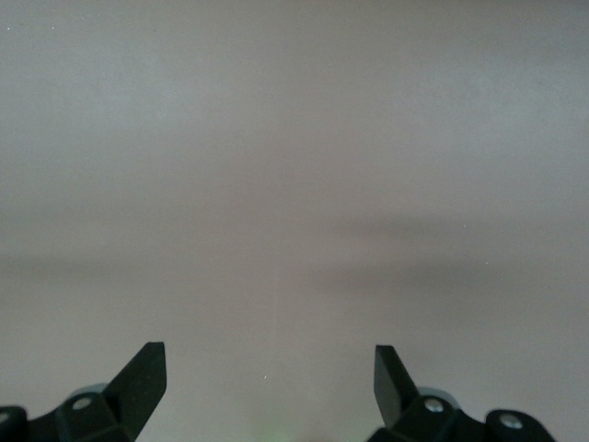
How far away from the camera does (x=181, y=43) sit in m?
0.501

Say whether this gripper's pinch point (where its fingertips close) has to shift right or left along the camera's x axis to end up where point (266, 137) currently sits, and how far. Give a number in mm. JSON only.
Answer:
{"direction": "left", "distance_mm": 35}

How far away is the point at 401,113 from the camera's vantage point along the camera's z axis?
21.08 inches

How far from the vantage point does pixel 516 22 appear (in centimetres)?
51.4

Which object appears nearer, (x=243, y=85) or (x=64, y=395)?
(x=243, y=85)

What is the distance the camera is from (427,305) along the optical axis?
60.8 centimetres

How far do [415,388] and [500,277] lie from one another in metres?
0.577

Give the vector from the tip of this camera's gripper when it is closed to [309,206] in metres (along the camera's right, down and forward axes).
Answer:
(0.031, -0.084, 0.397)

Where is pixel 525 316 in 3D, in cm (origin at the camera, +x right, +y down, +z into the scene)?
(40.1, 16.5, 62.0)

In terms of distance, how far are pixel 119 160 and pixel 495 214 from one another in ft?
1.962

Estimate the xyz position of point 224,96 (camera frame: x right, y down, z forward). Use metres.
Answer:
(-0.106, -0.184, 0.518)

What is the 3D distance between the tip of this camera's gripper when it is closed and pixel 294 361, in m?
0.492

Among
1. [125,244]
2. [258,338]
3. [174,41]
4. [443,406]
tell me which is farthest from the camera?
[258,338]

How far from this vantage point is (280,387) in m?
0.631

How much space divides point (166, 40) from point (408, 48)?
347 millimetres

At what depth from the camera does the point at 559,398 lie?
2.164 ft

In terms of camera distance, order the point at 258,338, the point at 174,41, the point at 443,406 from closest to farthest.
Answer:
the point at 443,406, the point at 174,41, the point at 258,338

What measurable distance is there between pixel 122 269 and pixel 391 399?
1.793 ft

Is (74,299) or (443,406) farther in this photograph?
(74,299)

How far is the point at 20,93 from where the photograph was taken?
506mm

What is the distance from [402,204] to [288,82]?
0.257m

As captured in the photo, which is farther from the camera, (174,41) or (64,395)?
(64,395)

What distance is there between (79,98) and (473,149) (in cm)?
59.5

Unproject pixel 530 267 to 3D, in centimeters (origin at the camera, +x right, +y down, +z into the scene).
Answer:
(39.7, 7.7, 60.0)

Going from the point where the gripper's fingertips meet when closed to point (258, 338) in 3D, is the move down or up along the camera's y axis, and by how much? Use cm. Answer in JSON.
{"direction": "down", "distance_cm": 13.8}

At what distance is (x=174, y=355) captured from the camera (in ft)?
1.996

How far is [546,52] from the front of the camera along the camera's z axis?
525mm
